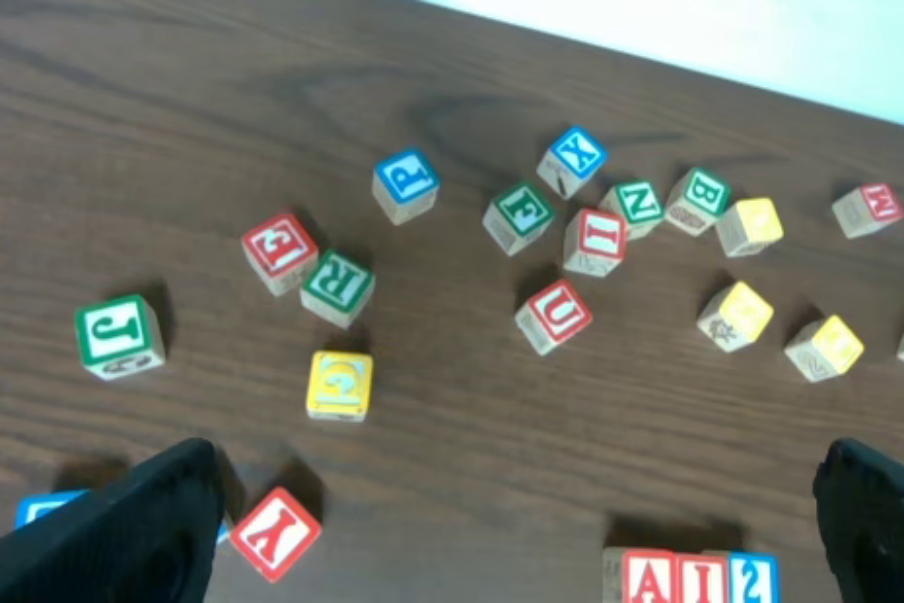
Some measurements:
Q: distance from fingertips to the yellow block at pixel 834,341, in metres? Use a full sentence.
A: From the end effector fingertips to the yellow block at pixel 834,341 it is 0.378 metres.
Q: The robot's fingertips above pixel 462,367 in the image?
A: Nope.
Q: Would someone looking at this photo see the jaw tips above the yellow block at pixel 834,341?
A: Nope.
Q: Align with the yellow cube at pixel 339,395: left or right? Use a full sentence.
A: The side of the gripper that the yellow cube at pixel 339,395 is on is the left.
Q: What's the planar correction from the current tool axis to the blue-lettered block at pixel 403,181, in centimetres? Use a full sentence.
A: The in-plane displacement from the gripper axis to the blue-lettered block at pixel 403,181 amounts to 6.5 centimetres to the left and 5.4 centimetres down.
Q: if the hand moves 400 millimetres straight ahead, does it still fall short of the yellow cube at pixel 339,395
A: nope
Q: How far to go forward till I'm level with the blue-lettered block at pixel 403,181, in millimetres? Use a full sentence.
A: Projected onto the approach axis, the distance from the fingertips to the blue-lettered block at pixel 403,181 comes to 282 millimetres.
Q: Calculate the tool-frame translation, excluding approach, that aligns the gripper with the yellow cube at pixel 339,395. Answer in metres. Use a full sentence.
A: Aligning the claw with the yellow cube at pixel 339,395 in the gripper frame takes 0.088 metres to the left and 0.133 metres down.
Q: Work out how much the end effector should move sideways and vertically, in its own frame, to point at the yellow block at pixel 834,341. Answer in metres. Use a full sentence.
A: To center the yellow block at pixel 834,341 on the tool axis, the gripper moves 0.209 metres to the right and 0.159 metres down.
